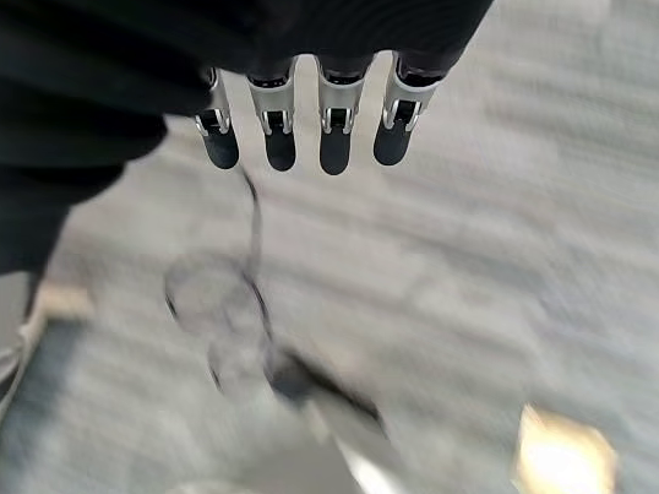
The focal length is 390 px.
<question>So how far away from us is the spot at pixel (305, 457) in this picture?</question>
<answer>about 53.5 cm</answer>
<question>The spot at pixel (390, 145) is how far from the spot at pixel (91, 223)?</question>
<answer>about 70.6 cm</answer>
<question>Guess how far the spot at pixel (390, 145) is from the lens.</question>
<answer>about 15.6 cm</answer>
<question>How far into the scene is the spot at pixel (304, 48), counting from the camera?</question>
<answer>about 7.4 cm</answer>
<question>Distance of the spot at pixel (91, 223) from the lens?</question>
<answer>about 68.8 cm</answer>
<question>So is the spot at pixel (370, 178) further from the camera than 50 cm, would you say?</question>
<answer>yep</answer>
